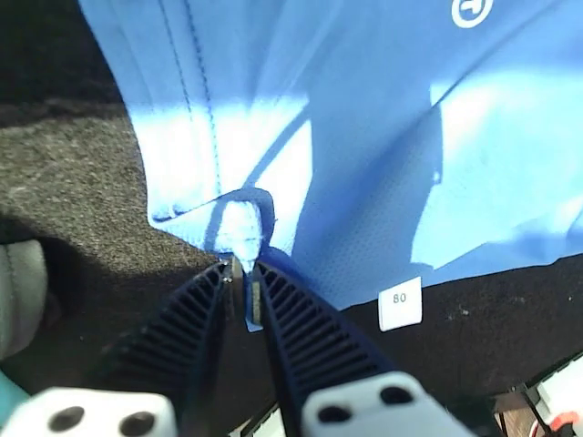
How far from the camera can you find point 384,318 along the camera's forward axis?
209mm

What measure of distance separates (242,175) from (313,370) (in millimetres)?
70

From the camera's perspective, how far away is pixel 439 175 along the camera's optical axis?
152 mm

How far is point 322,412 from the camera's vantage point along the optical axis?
0.075m

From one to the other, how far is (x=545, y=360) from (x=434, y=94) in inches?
8.05

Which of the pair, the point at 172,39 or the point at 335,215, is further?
the point at 335,215

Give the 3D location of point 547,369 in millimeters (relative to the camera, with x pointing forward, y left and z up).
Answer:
(257, -164, -97)

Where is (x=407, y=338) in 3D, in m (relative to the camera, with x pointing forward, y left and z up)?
(0.224, -0.068, -0.068)

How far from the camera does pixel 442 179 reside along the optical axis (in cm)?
15.4

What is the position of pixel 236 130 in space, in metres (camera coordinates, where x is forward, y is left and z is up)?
(0.127, 0.014, 0.025)

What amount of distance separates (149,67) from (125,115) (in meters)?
0.020

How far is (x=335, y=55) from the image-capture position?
0.120 m

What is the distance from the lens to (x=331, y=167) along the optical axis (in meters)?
0.143

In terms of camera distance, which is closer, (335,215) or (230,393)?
(335,215)

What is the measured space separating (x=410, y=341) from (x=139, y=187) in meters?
0.165

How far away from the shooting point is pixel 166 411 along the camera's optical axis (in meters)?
0.072

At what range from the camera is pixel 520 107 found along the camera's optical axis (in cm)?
14.1

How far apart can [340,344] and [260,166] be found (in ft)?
0.216

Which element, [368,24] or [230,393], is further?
[230,393]

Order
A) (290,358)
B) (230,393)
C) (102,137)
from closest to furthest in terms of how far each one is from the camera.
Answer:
(290,358) → (102,137) → (230,393)

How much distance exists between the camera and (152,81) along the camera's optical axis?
0.118 metres

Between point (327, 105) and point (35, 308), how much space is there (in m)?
0.133

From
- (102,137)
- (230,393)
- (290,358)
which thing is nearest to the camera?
(290,358)
